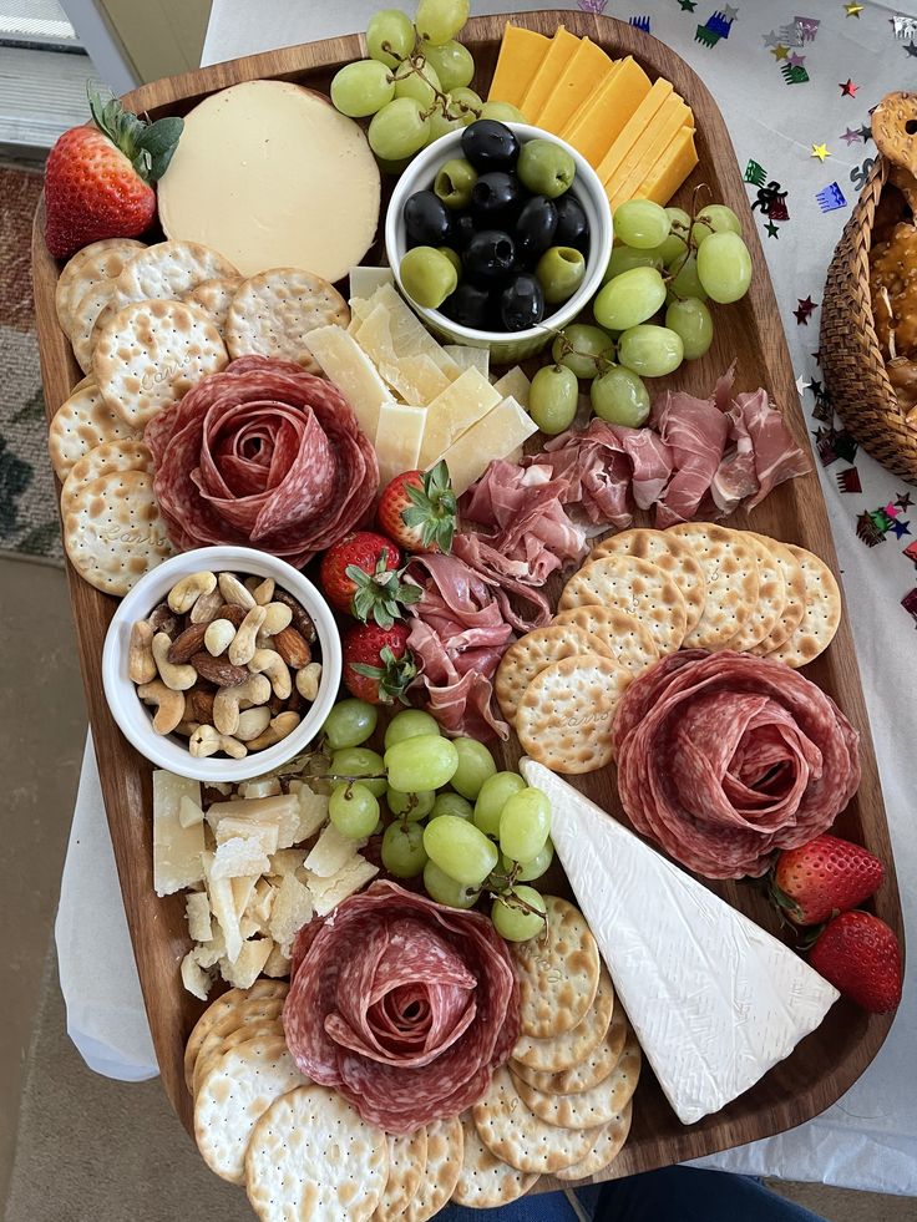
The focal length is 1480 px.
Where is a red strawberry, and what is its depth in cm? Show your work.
Pixel: (105, 177)
Edge pixels: (51, 253), (143, 121)
Apparent size = sqrt((143 - 51)^2 + (253 - 121)^2) = 161 px
Real size: about 6.2 cm
Distance = focal length * real size / apparent size = 1480 * 6.2 / 161 = 57.0 cm
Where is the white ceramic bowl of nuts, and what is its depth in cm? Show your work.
Pixel: (222, 664)
Edge pixels: (117, 724), (327, 604)
Apparent size = sqrt((327 - 117)^2 + (724 - 604)^2) = 242 px
Real size: about 8.8 cm
Distance = focal length * real size / apparent size = 1480 * 8.8 / 242 = 53.8 cm
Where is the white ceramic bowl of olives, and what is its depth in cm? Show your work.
Pixel: (500, 237)
Edge pixels: (492, 120), (507, 361)
Apparent size = sqrt((507 - 492)^2 + (361 - 120)^2) = 241 px
Real size: about 9.3 cm
Distance = focal length * real size / apparent size = 1480 * 9.3 / 241 = 57.1 cm
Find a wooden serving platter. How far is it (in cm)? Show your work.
Pixel: (774, 517)
Edge pixels: (355, 37), (617, 1171)
Apparent size = sqrt((617 - 355)^2 + (1171 - 37)^2) = 1164 px
Real size: about 45.5 cm
Distance = focal length * real size / apparent size = 1480 * 45.5 / 1164 = 57.9 cm
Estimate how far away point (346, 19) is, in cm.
65.8
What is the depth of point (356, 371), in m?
0.574
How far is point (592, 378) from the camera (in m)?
0.604
